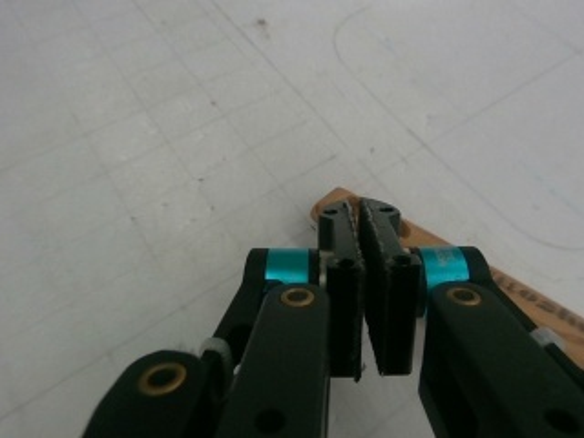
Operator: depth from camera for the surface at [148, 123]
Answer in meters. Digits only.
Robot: 0.152
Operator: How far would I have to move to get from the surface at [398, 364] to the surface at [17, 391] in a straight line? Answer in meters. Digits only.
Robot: 0.100
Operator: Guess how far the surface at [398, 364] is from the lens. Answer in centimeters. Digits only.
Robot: 7.5
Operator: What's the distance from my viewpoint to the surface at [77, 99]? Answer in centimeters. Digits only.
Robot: 15.7
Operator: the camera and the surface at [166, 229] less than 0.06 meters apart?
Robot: no
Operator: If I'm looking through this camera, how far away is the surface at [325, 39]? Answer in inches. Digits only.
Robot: 6.9
